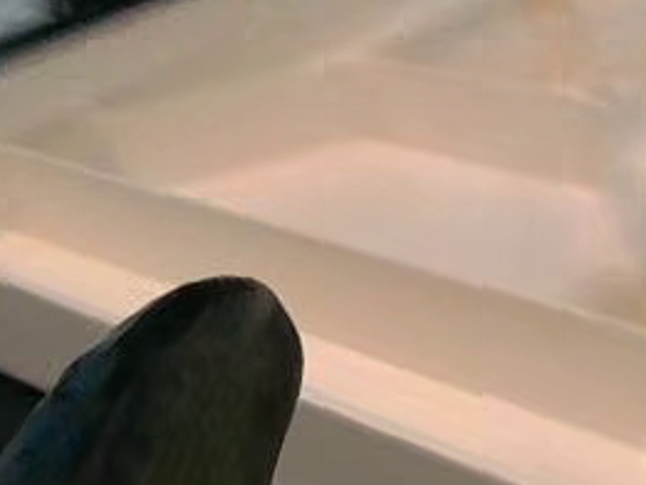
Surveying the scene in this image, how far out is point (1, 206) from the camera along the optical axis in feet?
0.86

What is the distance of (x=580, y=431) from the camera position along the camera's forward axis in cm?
16.2

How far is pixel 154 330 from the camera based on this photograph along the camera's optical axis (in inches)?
3.44

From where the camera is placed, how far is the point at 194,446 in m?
0.08

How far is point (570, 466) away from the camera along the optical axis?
0.15m

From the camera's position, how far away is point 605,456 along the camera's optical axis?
15.7cm

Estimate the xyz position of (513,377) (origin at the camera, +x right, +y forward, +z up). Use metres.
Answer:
(0.033, 0.169, -0.023)

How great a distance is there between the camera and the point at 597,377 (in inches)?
6.31

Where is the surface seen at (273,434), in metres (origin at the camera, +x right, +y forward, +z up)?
(-0.004, 0.098, -0.018)

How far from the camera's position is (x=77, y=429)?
0.246 feet

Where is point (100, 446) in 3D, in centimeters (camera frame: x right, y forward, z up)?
(-1.5, 7.3, -1.4)

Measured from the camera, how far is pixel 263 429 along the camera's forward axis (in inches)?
3.72
